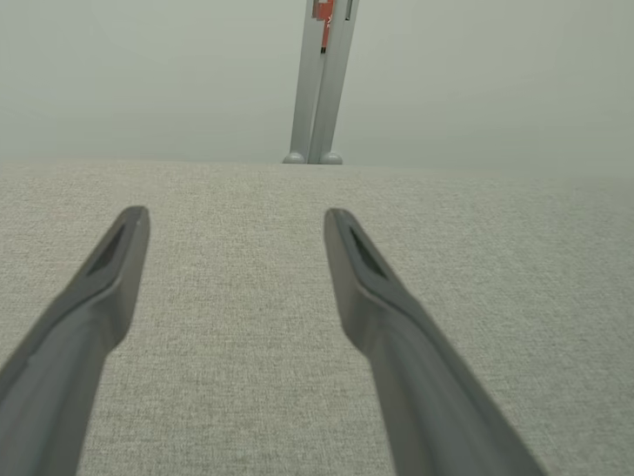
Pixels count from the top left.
Q1. If you stretched a string from the point at [291, 23] straight to the point at [421, 254], how long would it be? A rough figure will do.
A1. 471 mm

Q2. If you stretched a string from the point at [511, 149] straight to the point at [490, 127], how long would it be? A rough figure will do.
A2. 71 mm

Q3. If you stretched a string from the point at [323, 178] straight to the point at [248, 252], how long would it be? A rough figure will do.
A3. 144 mm

Q4. I want to know how far the point at [511, 149] is from the camera. A rough figure will do.
A4. 854 mm

Q5. quick q: the point at [490, 127] under 2000 mm from the cam?
A5. yes

Q6. What's the depth to the point at [323, 178]? A rough figure will do.
A6. 409 mm

Q7. Do you think the point at [291, 23] or the point at [421, 254] is closer to the camera?
A7. the point at [421, 254]

